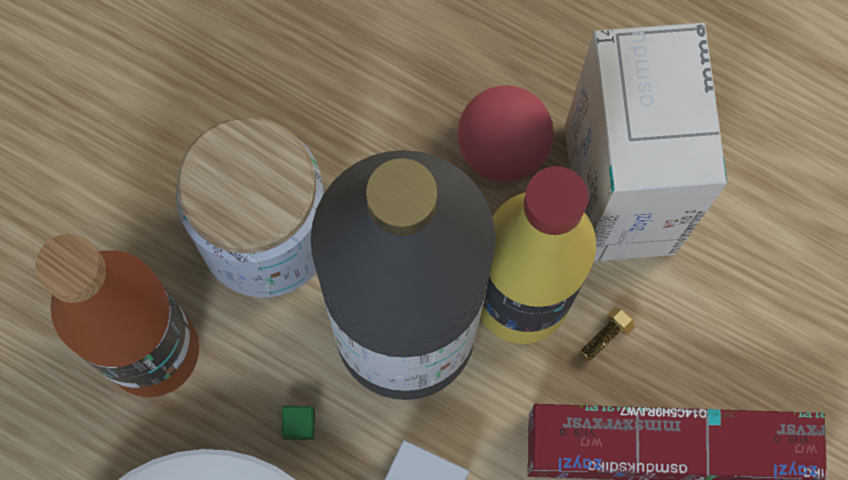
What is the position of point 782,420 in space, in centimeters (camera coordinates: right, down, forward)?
(21.1, 10.6, 86.4)

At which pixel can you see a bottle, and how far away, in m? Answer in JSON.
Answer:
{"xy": [539, 257], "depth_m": 0.757}

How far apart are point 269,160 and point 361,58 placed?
6.65 inches

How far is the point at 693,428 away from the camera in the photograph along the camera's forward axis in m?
0.863

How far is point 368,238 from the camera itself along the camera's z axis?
0.650m

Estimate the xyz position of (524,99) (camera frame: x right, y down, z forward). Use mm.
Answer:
(62, -86, 904)

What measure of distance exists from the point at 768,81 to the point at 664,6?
0.278 ft

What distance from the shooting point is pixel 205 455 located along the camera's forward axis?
0.858 meters

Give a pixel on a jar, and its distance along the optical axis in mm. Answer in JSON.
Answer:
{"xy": [251, 205], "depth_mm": 818}

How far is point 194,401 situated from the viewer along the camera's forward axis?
912 millimetres

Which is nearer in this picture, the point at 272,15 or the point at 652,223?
the point at 652,223

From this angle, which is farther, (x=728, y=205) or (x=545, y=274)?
(x=728, y=205)

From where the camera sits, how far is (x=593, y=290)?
0.931 m

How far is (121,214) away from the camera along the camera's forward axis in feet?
3.088

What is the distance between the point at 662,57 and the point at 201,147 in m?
0.260

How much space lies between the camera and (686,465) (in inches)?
33.75

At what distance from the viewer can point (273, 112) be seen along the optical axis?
3.147 feet

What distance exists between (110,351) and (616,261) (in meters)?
0.334
